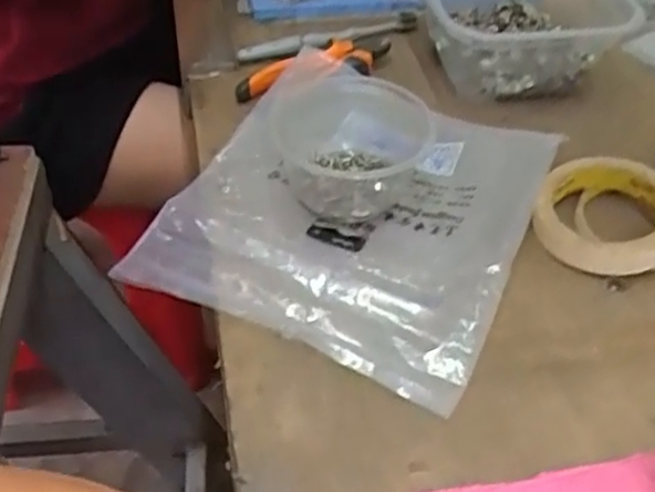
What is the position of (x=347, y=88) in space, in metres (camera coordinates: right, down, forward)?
(0.015, -0.119, 0.571)

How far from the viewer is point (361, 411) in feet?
1.416

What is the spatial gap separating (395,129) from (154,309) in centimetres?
61.2

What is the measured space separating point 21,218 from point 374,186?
0.271 metres

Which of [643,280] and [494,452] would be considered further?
[643,280]

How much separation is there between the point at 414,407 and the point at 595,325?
13.7cm

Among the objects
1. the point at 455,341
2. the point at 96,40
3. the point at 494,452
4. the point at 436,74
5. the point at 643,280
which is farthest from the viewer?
the point at 96,40

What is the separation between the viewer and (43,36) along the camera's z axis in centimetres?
84.0

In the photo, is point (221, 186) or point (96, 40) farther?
point (96, 40)

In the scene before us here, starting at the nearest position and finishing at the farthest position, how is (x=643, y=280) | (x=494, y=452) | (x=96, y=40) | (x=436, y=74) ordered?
1. (x=494, y=452)
2. (x=643, y=280)
3. (x=436, y=74)
4. (x=96, y=40)

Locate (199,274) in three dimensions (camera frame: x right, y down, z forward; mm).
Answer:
(-85, 19, 504)

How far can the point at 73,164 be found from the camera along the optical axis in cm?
87.6

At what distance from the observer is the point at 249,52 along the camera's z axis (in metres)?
0.666

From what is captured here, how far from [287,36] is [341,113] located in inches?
6.09

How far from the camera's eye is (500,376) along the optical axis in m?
0.449

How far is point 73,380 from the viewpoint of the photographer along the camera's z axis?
0.859 meters

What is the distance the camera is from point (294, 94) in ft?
1.921

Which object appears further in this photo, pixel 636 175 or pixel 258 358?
pixel 636 175

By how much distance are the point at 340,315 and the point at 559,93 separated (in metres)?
0.307

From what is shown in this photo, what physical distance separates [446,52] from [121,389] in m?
0.540

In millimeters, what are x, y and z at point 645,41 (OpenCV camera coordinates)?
(304, -195, 715)

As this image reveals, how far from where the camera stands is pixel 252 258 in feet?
1.676

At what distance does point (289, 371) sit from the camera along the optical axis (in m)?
0.445
